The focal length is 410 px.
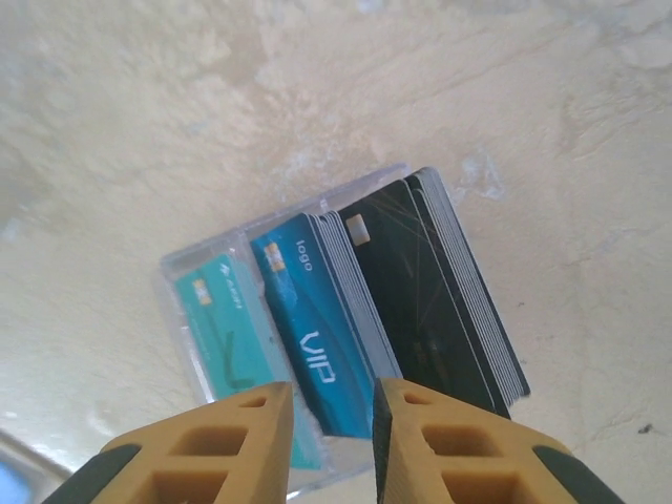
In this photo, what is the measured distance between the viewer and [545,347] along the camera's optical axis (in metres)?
0.221

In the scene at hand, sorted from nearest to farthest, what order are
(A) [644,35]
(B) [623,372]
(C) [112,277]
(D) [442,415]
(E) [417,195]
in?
(D) [442,415], (E) [417,195], (C) [112,277], (B) [623,372], (A) [644,35]

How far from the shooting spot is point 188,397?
198 mm

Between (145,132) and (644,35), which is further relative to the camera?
(644,35)

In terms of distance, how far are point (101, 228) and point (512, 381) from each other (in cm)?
19.2

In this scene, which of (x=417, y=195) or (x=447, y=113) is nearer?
(x=417, y=195)

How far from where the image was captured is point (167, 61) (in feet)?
0.695

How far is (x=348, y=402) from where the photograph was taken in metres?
0.154

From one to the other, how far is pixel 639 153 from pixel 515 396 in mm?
187

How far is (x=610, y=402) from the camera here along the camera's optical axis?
222 mm

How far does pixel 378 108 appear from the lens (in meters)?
0.222

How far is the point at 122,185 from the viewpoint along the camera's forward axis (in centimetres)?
20.4

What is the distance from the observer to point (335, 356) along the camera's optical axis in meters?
0.154

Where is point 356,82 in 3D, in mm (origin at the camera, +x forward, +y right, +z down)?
(222, 12, -90)

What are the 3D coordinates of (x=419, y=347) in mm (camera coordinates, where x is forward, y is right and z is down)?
(152, 32, 36)

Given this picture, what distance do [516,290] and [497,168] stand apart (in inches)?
2.65

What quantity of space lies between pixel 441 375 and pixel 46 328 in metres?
0.181
